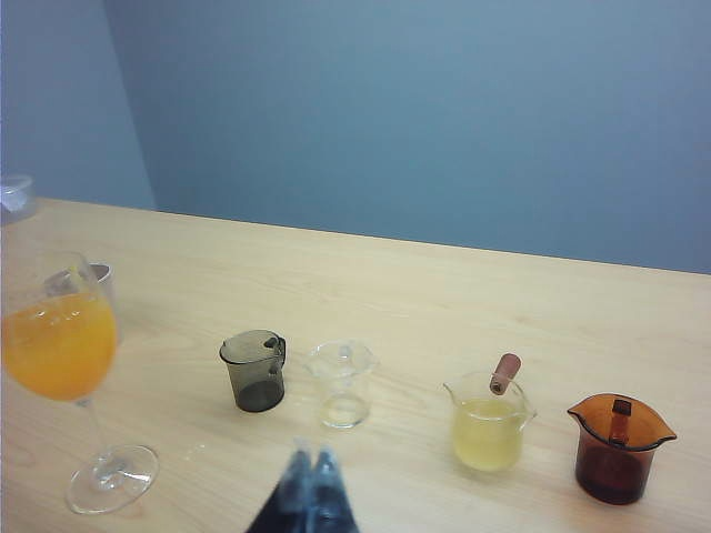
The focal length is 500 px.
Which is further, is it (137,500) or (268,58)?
(268,58)

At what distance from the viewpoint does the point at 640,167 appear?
0.996 metres

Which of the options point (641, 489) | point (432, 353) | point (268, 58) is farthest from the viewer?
point (268, 58)

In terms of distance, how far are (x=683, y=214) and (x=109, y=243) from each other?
1.113m

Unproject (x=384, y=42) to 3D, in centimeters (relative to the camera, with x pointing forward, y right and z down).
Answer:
(108.5, 4.9, -47.6)

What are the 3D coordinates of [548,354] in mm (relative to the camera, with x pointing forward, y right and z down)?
(551, 202, 98)

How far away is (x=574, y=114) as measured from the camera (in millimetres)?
1004

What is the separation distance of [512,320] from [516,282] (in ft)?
0.335

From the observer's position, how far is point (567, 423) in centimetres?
45.8

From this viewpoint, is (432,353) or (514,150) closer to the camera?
(432,353)

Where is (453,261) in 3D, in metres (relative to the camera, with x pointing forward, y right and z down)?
(0.776, 0.141, -0.005)

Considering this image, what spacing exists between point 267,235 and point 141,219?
1.068 ft

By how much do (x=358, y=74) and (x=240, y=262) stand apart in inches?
22.09

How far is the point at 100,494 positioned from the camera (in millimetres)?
418

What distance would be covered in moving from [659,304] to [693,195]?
487 mm

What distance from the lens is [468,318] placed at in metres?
0.628

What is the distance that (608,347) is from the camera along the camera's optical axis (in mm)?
556

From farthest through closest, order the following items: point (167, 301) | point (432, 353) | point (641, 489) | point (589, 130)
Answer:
1. point (589, 130)
2. point (167, 301)
3. point (432, 353)
4. point (641, 489)

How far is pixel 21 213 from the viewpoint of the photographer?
44.30 inches

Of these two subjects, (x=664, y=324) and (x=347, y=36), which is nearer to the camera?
(x=664, y=324)

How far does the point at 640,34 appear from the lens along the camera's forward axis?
0.906 metres

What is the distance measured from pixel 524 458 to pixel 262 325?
353mm

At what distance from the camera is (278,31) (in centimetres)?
117.8
